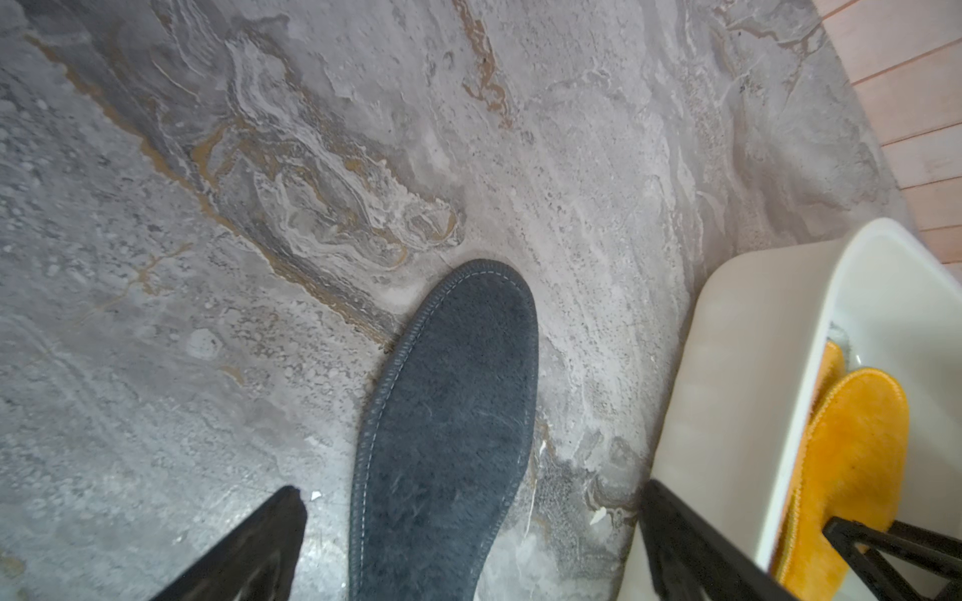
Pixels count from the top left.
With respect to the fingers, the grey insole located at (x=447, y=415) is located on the left.
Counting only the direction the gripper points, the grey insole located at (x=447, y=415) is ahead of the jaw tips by 5 centimeters.
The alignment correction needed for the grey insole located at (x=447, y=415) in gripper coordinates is 1 centimeter left and 2 centimeters down.
